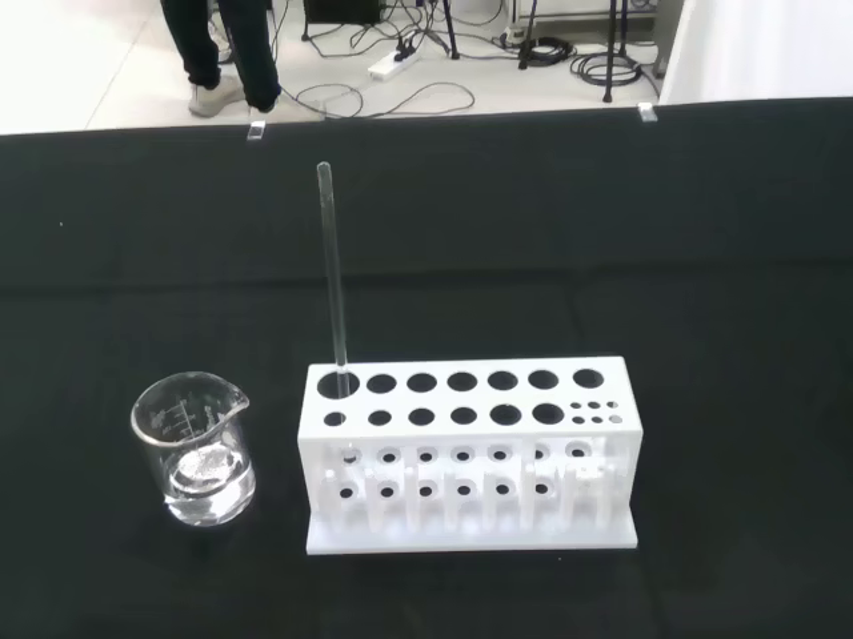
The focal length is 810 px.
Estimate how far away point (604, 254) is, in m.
0.824
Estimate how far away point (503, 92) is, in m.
2.714
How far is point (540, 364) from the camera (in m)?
0.585
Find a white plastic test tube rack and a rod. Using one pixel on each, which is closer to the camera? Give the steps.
White plastic test tube rack: pixel (487, 453), depth: about 54.9 cm
Rod: pixel (324, 169), depth: about 49.6 cm
Compare the depths: 49.6 < 54.9
Closer to the camera: rod
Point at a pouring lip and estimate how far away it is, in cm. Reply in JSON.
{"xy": [241, 405], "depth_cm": 55.5}
